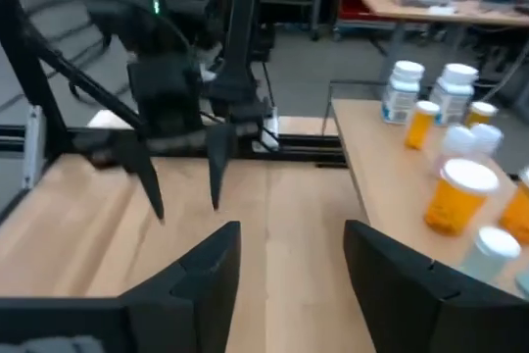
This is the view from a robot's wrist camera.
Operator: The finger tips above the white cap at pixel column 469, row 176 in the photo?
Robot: No
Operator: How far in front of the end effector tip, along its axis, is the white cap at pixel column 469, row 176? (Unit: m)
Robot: About 0.166 m
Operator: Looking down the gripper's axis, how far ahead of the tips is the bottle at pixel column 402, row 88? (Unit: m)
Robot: About 0.365 m
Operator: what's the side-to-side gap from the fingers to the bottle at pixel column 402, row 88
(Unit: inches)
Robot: Right: 7.4 in
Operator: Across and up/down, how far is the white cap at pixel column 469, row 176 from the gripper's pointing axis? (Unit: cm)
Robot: Right: 17.4 cm, down: 4.1 cm
